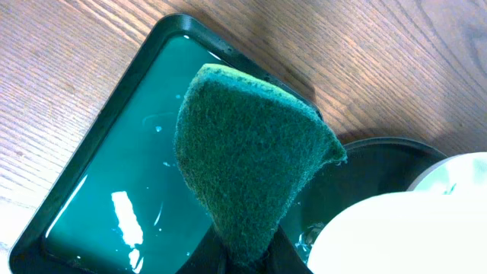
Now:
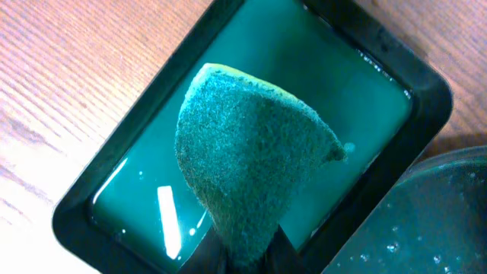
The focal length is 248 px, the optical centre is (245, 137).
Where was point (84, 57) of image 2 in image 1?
[12, 110]
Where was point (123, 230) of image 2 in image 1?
[78, 256]
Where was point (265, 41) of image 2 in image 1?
[180, 81]
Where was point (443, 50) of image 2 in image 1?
[320, 74]
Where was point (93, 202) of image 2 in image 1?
[46, 237]
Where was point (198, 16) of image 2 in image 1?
[118, 64]
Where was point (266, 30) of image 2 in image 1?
[180, 72]
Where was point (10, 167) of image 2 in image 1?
out of view
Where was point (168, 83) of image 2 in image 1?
[99, 126]
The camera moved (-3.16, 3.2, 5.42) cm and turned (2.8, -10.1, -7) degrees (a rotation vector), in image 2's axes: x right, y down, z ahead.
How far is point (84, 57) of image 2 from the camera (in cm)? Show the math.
Same point in image 1: (12, 110)
Lens distortion: small
Corrected for the turn = (12, 110) rotated by (-2.8, 10.1, 7) degrees = (88, 103)
Parallax in y = 103 - 57 = 46 px
Pixels from centre = 103 - 137 = -34 px
Depth = (focal length × move down - pixels from centre × move ahead) / parallax = (248 × 3.2 - (-34) × 5.42) / 46 = (793.6 - (-184.28)) / 46 = 977.88 / 46 = 21.3 cm
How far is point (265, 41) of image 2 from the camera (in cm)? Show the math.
Same point in image 1: (180, 81)
Lens distortion: small
Corrected for the turn = (180, 81) rotated by (-2.8, 10.1, 7) degrees = (232, 90)
Parallax in y = 90 - 41 = 49 px
Pixels from centre = 90 - 137 = -47 px
Depth = (focal length × move down - pixels from centre × move ahead) / parallax = (248 × 3.2 - (-47) × 5.42) / 49 = (793.6 - (-254.74)) / 49 = 1048.34 / 49 = 21.4 cm
